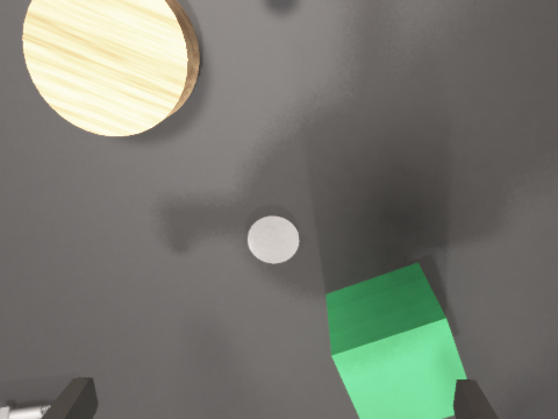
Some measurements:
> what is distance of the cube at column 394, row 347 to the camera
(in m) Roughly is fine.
0.17 meters
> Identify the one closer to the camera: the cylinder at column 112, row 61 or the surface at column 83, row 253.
The cylinder at column 112, row 61
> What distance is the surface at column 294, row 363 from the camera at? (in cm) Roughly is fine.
23 centimeters
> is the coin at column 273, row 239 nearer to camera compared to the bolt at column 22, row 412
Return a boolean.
True
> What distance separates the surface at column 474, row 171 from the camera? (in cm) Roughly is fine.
19 centimeters
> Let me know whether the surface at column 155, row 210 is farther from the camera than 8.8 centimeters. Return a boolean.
True
